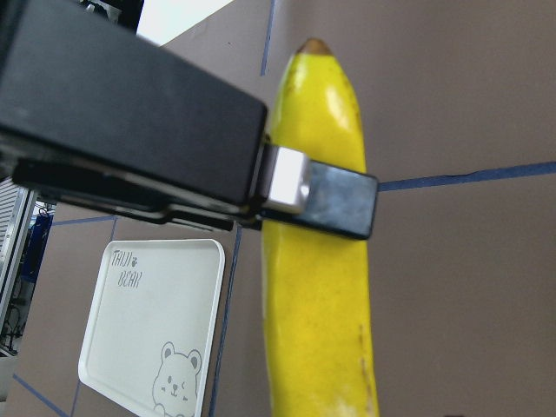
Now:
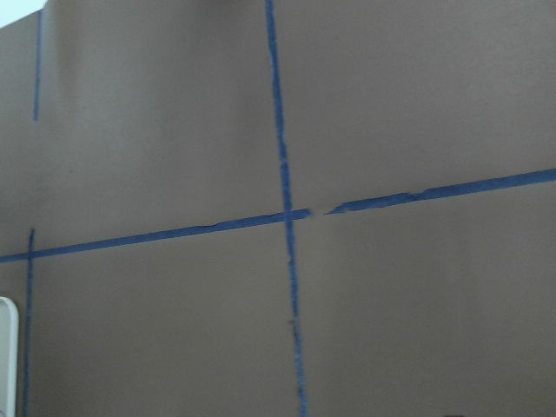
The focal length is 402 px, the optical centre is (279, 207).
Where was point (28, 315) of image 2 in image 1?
[234, 260]
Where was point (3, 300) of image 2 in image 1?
[215, 242]
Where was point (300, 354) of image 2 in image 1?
out of view
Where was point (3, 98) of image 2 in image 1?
[234, 58]
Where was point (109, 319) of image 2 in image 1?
hidden
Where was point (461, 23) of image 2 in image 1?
out of view
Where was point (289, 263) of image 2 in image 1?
out of view
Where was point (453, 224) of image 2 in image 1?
out of view
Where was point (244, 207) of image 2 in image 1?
[518, 152]
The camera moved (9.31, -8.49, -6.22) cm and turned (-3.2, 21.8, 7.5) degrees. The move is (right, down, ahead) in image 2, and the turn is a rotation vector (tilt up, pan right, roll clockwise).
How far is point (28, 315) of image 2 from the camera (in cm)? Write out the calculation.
In image 1: (234, 260)
Lens distortion: small
Corrected for the turn = (234, 260) rotated by (3.2, -21.8, -7.5) degrees = (72, 259)
Shift in y = 259 - 315 = -56 px
Pixels from centre = 259 - 207 = 52 px
Depth = (focal length * move down - pixels from centre * move ahead) / shift = (402 * (-8.49) - 52 * (-6.22)) / (-56) = (-3412.98 - (-323.44)) / (-56) = -3089.54 / (-56) = 55.2 cm
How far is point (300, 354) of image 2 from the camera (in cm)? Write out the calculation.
In image 1: out of view, so can't triangulate
Estimated depth ≈ 40.3 cm
